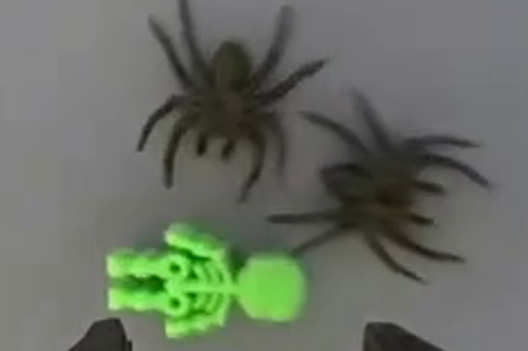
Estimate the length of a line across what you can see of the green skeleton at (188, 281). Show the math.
Physical span ≈ 3.7 cm
Opposite edges: (108, 281), (307, 281)
Apparent span = 307 - 108 = 199 px
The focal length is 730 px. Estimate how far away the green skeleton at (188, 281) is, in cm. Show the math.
Distance from the camera = focal length * physical span / apparent span = 730 * 3.7 / 199 = 13.6 cm
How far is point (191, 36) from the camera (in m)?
0.125
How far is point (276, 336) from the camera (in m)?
0.136
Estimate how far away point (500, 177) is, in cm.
12.1
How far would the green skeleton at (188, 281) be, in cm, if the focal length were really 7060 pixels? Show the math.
Distance from the camera = focal length * physical span / apparent span = 7060 * 3.7 / 199 = 131.3 cm
